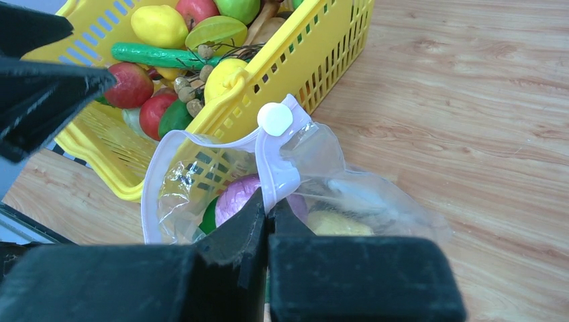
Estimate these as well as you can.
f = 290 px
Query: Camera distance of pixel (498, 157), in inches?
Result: 16.2 in.
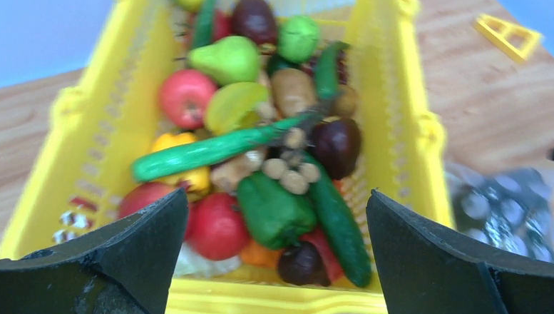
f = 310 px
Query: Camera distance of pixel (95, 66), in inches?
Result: 11.5 in.
